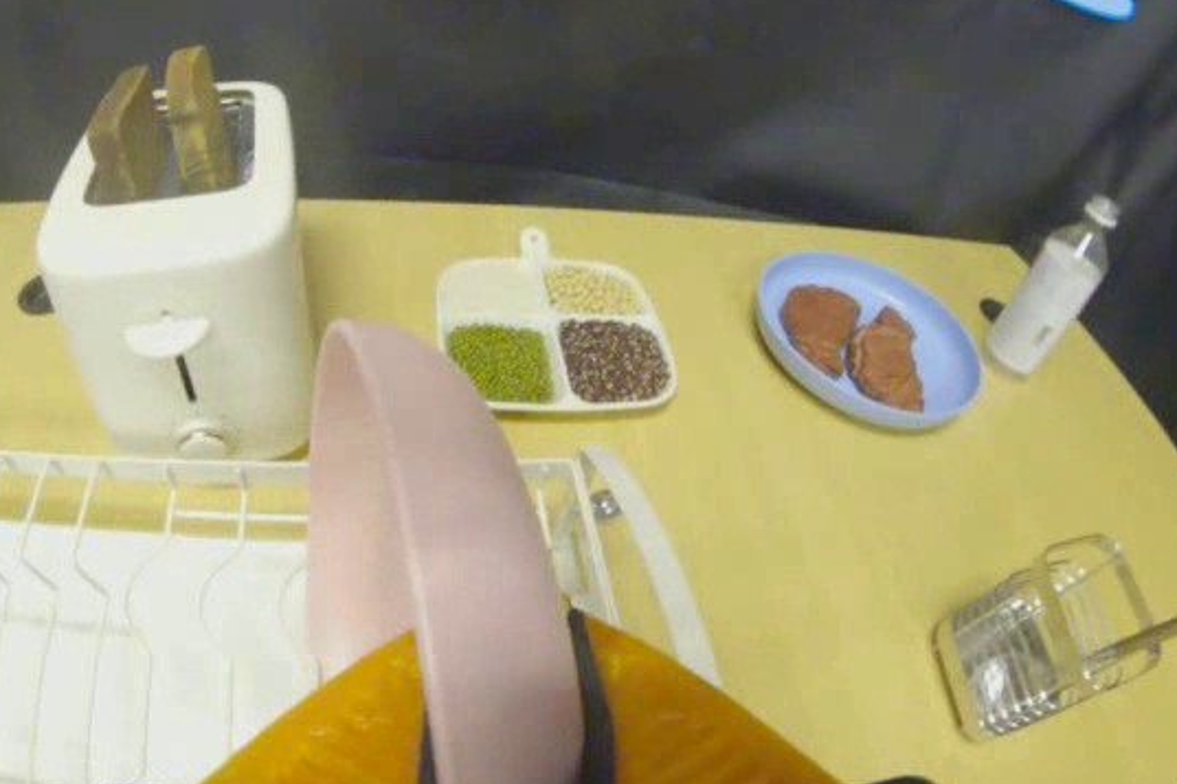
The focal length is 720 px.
What does the small divided tray at <517, 301> measure across? Reply in plain English.
=> Approximately 16.9 centimetres.
Which lies at the greater depth: the white toaster at <176, 273> or the small divided tray at <517, 301>? Reply in plain English.
=> The more distant is the small divided tray.
What's the range from the camera to the small white bottle at <1044, 306>? Reply in plain English.
=> I'd estimate 52.2 centimetres.
What is the direct line distance between the small divided tray at <517, 301> and the white toaster at <176, 273>? Reply in plain English.
=> My estimate is 29.7 centimetres.
